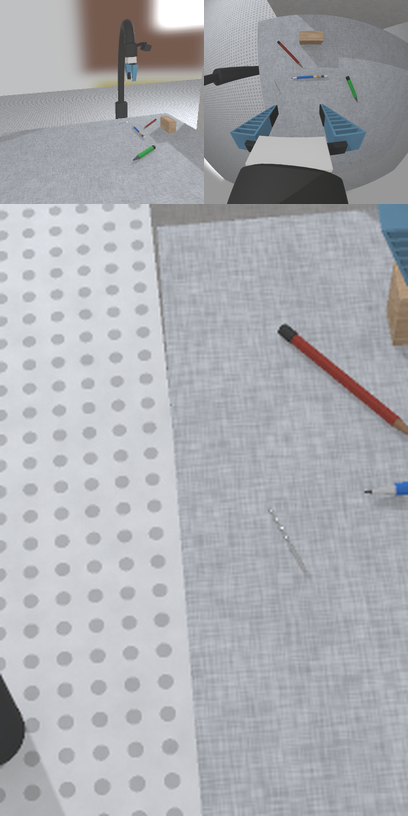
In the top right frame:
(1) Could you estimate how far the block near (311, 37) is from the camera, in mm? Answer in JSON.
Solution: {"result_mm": 263}
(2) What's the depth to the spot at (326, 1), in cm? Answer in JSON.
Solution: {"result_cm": 36.0}
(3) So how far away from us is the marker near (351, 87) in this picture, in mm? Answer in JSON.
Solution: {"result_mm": 367}
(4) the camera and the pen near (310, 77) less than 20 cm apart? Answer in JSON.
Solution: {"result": false}
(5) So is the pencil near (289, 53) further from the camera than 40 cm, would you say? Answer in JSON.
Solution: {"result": false}
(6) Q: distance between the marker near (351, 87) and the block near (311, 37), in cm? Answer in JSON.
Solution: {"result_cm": 25.3}
